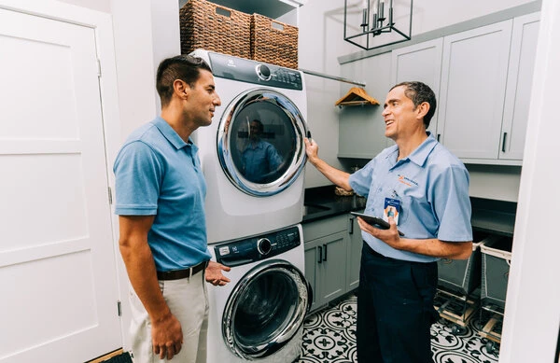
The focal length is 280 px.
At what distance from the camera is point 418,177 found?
1.32 meters

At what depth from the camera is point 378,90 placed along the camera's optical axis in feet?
9.29

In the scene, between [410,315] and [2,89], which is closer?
[410,315]

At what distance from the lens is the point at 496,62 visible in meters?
2.12

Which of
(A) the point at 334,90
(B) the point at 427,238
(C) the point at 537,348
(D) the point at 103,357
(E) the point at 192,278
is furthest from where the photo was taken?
(A) the point at 334,90

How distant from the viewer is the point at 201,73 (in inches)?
43.2

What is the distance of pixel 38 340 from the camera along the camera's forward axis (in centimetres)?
179

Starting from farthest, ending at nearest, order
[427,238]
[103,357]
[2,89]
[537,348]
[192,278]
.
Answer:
[103,357], [2,89], [427,238], [192,278], [537,348]

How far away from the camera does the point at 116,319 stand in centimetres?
206

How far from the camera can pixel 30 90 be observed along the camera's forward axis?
165 cm

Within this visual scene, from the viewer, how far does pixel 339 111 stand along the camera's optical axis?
10.6 ft

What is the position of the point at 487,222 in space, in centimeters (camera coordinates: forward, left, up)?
(225, -167, -33)

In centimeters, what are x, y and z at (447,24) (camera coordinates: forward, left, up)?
(268, -161, 150)

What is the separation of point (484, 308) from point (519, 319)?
2.33 metres

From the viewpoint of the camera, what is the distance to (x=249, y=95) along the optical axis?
144 cm

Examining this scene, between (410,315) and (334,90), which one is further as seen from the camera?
(334,90)

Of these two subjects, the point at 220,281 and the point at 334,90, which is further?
the point at 334,90

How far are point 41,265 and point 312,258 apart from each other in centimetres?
181

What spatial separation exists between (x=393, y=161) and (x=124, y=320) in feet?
7.02

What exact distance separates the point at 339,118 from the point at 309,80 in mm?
575

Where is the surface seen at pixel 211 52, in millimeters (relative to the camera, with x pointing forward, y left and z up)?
(1359, 333, 626)

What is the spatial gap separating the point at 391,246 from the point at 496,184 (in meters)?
1.86

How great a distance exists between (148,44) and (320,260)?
6.10ft
